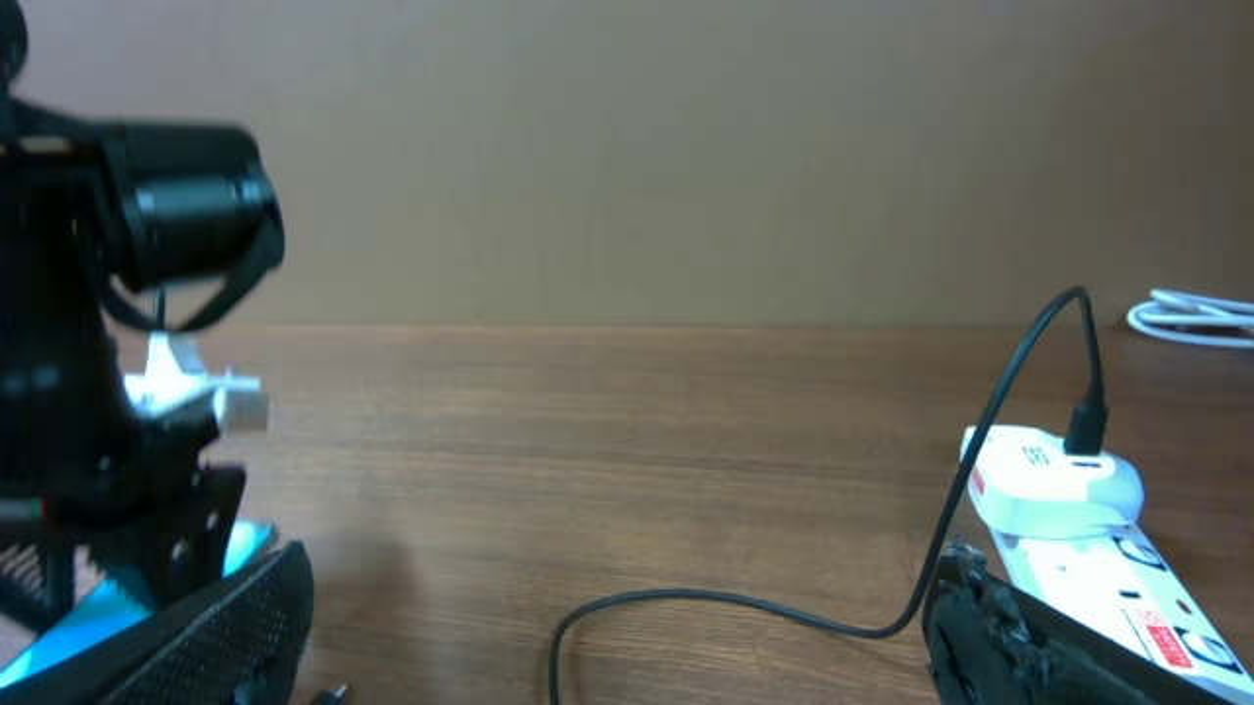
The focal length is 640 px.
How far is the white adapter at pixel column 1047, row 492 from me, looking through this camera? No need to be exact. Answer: It's 12 inches away.
